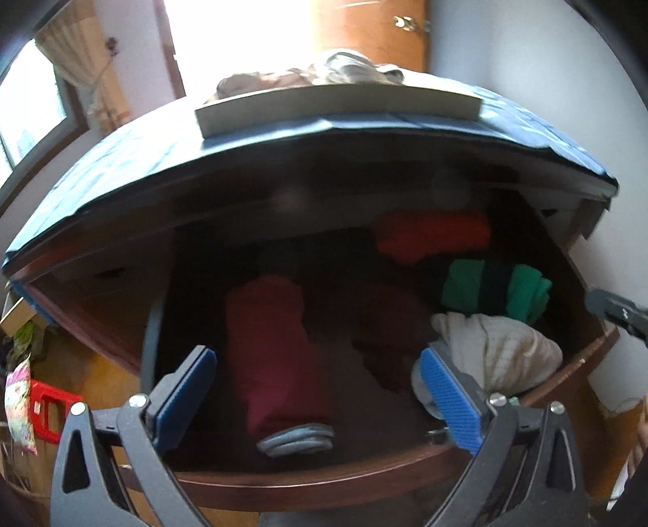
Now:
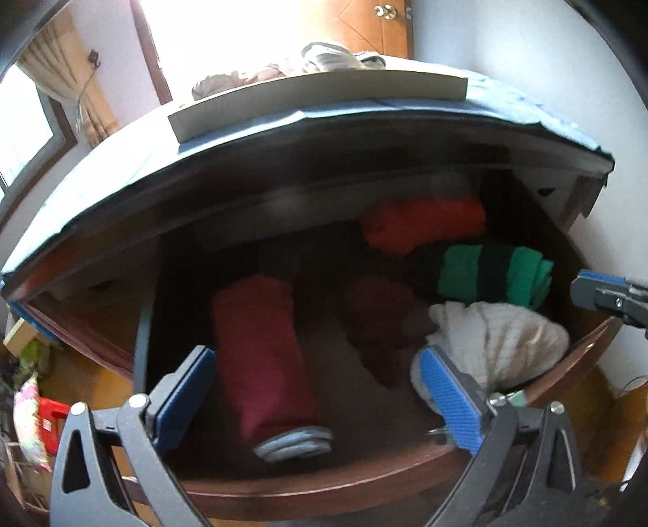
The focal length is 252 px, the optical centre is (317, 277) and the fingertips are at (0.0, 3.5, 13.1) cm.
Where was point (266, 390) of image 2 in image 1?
[273, 387]
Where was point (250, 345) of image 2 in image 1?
[260, 342]
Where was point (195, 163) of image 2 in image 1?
[218, 161]
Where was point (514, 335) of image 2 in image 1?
[511, 346]
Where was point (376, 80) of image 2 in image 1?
[397, 96]
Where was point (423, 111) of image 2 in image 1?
[440, 130]
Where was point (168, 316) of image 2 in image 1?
[179, 310]
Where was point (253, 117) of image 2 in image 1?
[279, 120]
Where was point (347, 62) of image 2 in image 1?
[371, 75]
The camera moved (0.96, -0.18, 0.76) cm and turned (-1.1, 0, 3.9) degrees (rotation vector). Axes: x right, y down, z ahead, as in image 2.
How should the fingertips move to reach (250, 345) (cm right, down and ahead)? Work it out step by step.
Match in image 1: (260, 342)
Lens distortion: small
With the camera's turn undone = (260, 342) rotated by (1.1, 0, -3.9) degrees = (265, 341)
Shift in x = 265 - 250 = 15 px
Pixels from centre = 265 - 317 = -52 px
Depth = (focal length × move right - pixels from centre × move ahead) / shift = (252 × 0.96 - (-52) × 0.76) / 15 = (241.92 - (-39.52)) / 15 = 281.44 / 15 = 18.8 cm
Right of the camera ≈ -5.2 cm
Down from the camera ≈ 5.3 cm
From the fingertips = (right, down, depth) - fingertips = (-5.2, 5.3, 18.8) - (0.0, 3.5, 13.1) = (-5.2, 1.8, 5.7) cm
Would closing now pinch that exact spot? no
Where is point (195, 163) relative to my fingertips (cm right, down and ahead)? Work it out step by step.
Match in image 1: (218, 161)
Lens distortion: too large to triangulate
Depth ≈ 13.7 cm
Right of the camera ≈ -7.9 cm
Down from the camera ≈ -7.4 cm
From the fingertips = (right, down, depth) - fingertips = (-7.9, -7.4, 13.7) - (0.0, 3.5, 13.1) = (-7.9, -10.9, 0.6) cm
Would closing now pinch that exact spot? no
